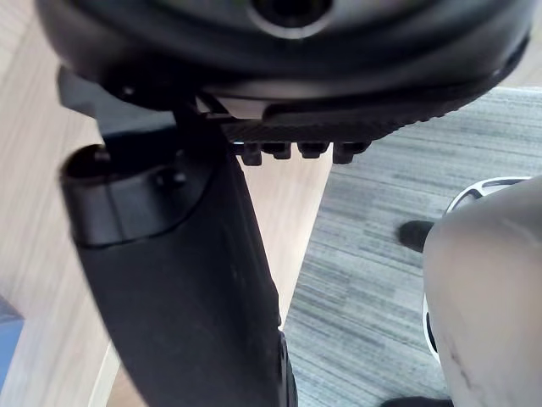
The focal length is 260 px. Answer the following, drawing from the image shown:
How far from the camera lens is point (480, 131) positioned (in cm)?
54.7

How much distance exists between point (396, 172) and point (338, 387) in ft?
1.653

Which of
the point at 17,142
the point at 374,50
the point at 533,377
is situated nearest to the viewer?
the point at 374,50

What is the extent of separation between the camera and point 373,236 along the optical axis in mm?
592

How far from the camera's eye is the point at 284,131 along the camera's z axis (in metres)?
0.069

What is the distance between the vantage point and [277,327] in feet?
0.229

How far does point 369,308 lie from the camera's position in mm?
569

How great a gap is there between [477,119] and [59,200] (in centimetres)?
75.3

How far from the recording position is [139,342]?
48mm

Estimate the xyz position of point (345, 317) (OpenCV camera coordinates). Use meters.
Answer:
(0.161, 0.248, 0.585)

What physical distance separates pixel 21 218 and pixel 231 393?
351mm

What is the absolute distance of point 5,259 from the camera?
0.277 meters

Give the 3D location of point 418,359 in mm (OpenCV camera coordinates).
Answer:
(293, 307, 518)

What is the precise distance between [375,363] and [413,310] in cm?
14.0

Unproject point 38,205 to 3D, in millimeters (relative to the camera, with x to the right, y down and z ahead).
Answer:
(-253, -4, 269)

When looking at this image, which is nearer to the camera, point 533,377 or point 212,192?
point 212,192

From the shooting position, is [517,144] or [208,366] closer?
[208,366]

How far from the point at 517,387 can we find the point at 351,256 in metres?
0.487

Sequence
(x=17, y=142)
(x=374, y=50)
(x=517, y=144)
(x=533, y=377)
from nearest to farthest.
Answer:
(x=374, y=50), (x=533, y=377), (x=17, y=142), (x=517, y=144)

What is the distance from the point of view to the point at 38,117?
284 mm

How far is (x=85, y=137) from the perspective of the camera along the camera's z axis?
0.258 m

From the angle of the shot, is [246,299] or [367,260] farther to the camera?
[367,260]

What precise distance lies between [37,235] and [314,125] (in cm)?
33.1
